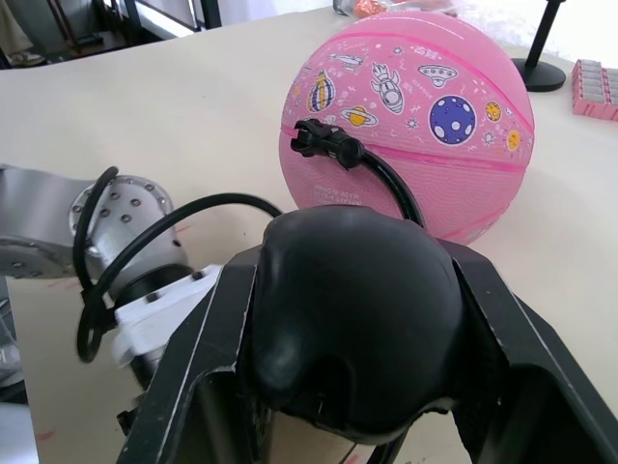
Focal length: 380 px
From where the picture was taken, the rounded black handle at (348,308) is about 61 mm away.
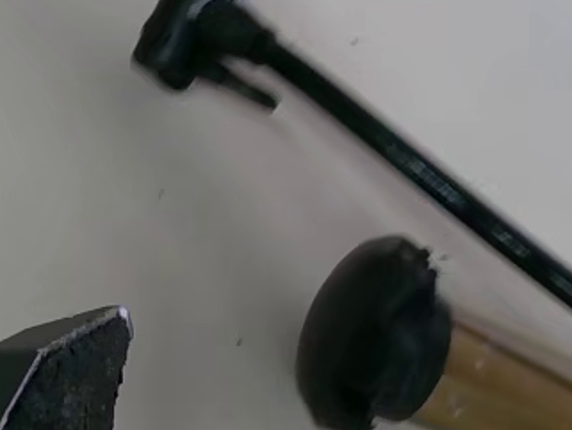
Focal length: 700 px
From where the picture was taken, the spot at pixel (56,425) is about 74 mm away.
